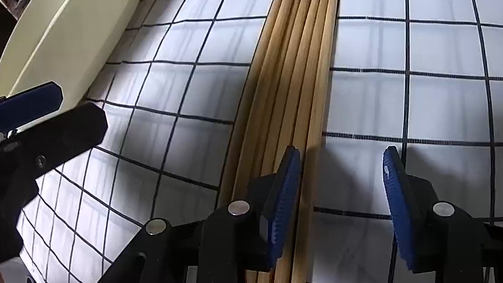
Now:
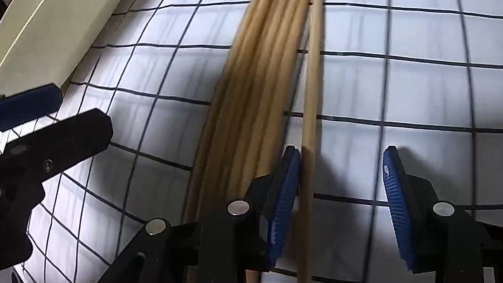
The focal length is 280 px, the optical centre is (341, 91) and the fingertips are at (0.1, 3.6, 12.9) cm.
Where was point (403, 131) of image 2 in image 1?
[424, 147]
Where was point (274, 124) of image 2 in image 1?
[299, 141]
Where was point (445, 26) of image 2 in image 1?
[463, 38]
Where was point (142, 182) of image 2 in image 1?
[167, 202]
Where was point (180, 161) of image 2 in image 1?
[205, 180]
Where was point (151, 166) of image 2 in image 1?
[175, 186]
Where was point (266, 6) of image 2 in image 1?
[284, 20]
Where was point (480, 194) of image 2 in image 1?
[498, 207]
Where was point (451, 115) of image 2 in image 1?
[470, 130]
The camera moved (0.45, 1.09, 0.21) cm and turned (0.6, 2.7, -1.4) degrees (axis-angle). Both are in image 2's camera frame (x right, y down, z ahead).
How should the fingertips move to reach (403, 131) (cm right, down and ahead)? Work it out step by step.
In image 1: (424, 147)
Lens distortion: too large to triangulate
Estimated depth ≈ 13.1 cm
Right of the camera = (x - centre x) · depth / focal length = (403 - 341) · 13.1 / 280 = 2.9 cm
Down from the camera = (y - centre y) · depth / focal length = (131 - 91) · 13.1 / 280 = 1.9 cm
Offset = (right, down, depth) - fingertips = (2.9, 1.9, 13.1) - (0.1, 3.6, 12.9) = (2.8, -1.7, 0.2) cm
Between the fingers? maybe
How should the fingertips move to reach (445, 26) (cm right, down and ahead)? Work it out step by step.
In image 1: (463, 38)
Lens distortion: significant, but it mostly cancels in the depth
Without the rotation = (463, 38) rotated by (-0.6, -2.7, 1.4) degrees = (449, 45)
Shift in y = 45 - 26 = 19 px
Pixels from centre = 45 - 91 = -46 px
Depth = (focal length · move down - pixels from centre · move ahead) / shift = (280 · 1.09 - (-46) · 0.21) / 19 = (305.2 - (-9.66)) / 19 = 314.86 / 19 = 16.6 cm
Right of the camera ≈ 6.7 cm
Down from the camera ≈ -4.2 cm
Offset = (right, down, depth) - fingertips = (6.7, -4.2, 16.6) - (0.1, 3.6, 12.9) = (6.6, -7.8, 3.7) cm
Between the fingers? no
